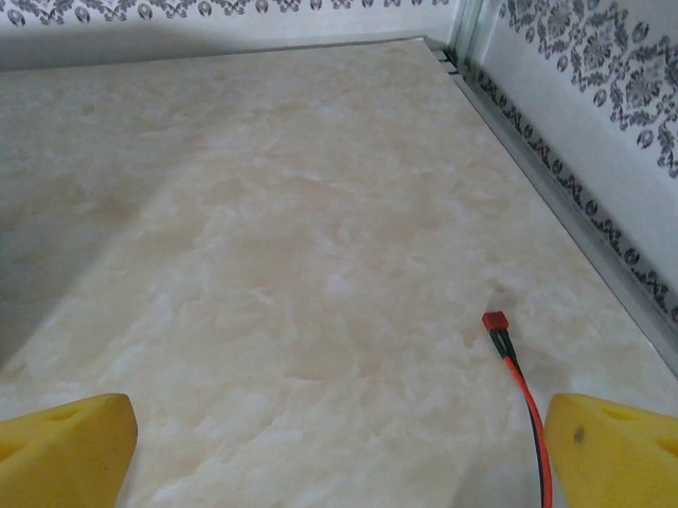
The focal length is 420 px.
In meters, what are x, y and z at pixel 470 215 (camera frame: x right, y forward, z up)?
(0.104, 0.329, 0.034)

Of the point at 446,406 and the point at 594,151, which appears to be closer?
the point at 446,406

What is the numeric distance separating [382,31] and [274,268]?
36.4 cm

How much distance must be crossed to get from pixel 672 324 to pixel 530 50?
1.007 ft

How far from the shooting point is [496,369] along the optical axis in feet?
0.823

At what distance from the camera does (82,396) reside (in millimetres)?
229

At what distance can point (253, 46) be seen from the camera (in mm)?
476

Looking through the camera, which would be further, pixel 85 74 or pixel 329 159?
pixel 85 74

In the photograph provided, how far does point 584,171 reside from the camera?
393 mm

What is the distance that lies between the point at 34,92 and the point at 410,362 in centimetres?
43.2

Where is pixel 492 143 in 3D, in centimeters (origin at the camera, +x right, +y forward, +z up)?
(14.3, 38.8, 10.8)

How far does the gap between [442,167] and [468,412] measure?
0.211m

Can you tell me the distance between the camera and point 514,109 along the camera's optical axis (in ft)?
1.567

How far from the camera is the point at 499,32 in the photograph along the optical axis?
18.99 inches

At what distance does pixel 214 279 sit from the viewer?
28.0 cm

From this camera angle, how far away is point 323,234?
31.0 centimetres

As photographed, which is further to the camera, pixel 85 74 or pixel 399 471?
pixel 85 74
